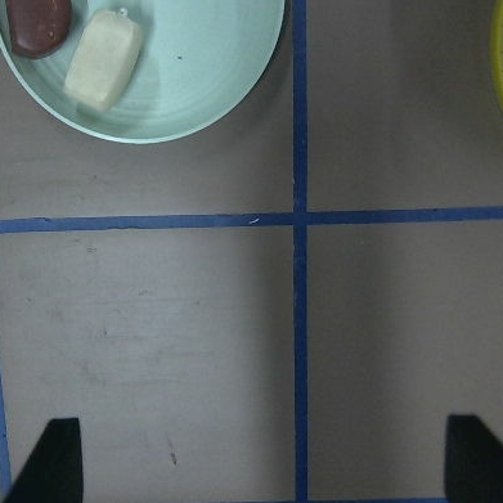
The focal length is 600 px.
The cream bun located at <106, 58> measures 3.9 cm across.
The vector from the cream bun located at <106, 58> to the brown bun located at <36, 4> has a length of 5.5 cm.
